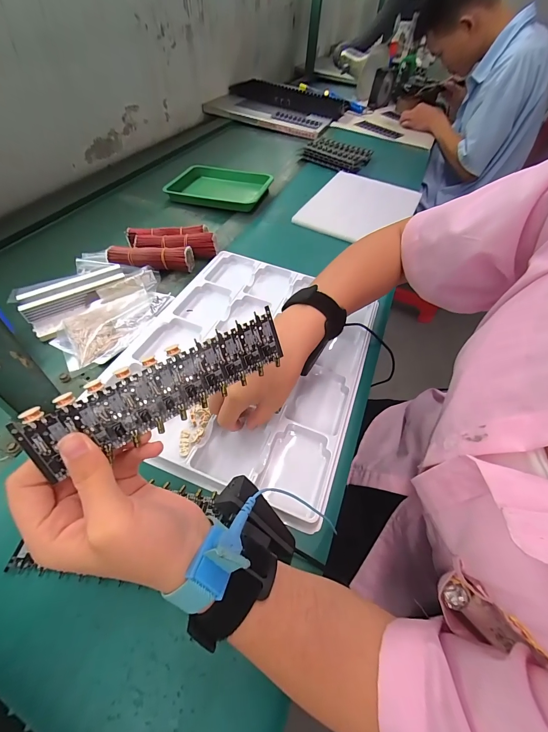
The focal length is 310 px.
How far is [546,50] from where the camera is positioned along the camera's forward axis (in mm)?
808

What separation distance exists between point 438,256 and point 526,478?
20.2cm

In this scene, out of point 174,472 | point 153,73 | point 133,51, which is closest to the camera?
point 174,472

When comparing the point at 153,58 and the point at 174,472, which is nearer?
the point at 174,472

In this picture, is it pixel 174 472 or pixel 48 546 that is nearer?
pixel 48 546

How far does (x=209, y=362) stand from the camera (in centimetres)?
20.6

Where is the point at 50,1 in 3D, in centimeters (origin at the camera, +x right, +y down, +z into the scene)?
(-43.4, -70.7, 59.4)

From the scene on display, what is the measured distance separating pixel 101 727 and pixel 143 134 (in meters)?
1.180

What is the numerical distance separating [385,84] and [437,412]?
135.7cm

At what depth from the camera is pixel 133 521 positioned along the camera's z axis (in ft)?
0.505

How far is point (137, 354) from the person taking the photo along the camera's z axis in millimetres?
376

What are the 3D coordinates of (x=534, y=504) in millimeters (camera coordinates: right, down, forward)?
(131, 69, 154)

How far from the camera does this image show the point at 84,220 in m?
0.632

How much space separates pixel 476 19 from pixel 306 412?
1.270 m

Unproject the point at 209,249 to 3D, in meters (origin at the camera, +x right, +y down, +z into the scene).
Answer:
(-0.109, -0.197, 0.518)

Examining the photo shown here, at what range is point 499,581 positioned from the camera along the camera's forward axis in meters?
0.187

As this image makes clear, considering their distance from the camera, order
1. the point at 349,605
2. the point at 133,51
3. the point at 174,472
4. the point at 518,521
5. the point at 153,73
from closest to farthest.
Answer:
the point at 518,521, the point at 349,605, the point at 174,472, the point at 133,51, the point at 153,73

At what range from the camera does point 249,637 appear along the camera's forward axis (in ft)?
0.598

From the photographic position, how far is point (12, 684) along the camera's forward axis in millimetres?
206

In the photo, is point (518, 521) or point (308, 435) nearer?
point (518, 521)

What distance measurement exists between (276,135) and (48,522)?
1.220 meters

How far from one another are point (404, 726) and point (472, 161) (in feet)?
4.231

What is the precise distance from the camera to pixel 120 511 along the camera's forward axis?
0.154 meters
